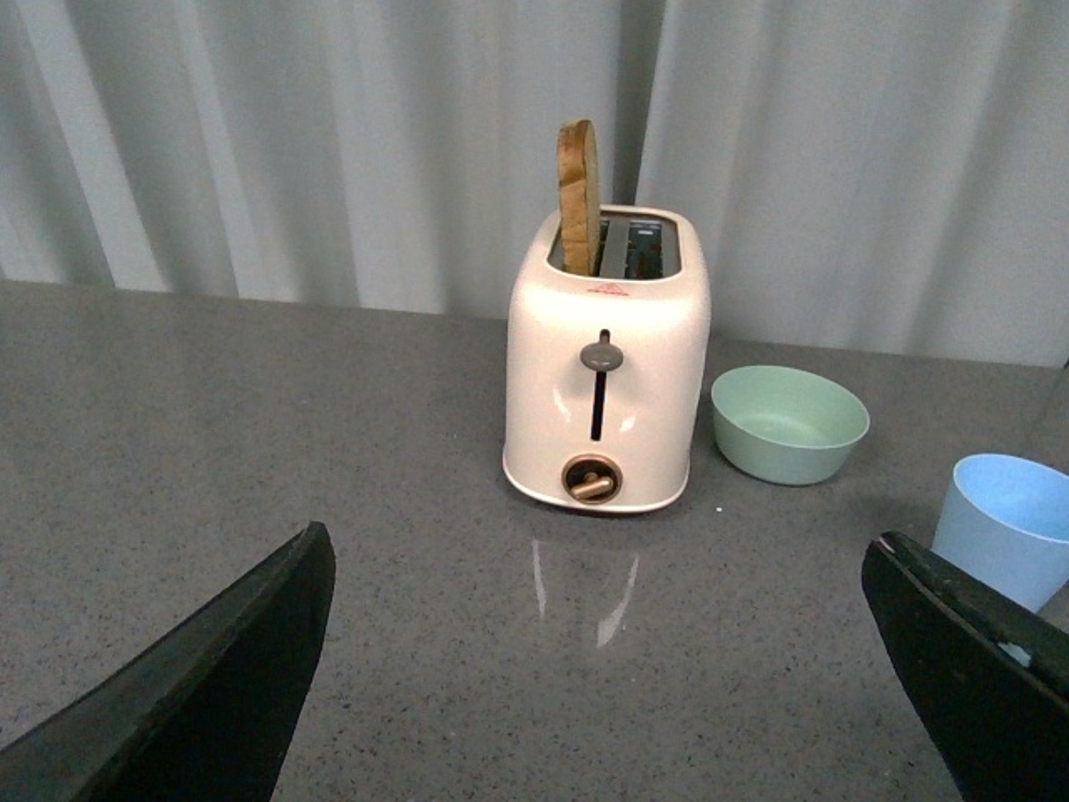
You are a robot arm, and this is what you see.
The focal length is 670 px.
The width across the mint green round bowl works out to 11 centimeters.
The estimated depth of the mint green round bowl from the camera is 56 centimeters.
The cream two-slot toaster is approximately 12 centimeters in width.
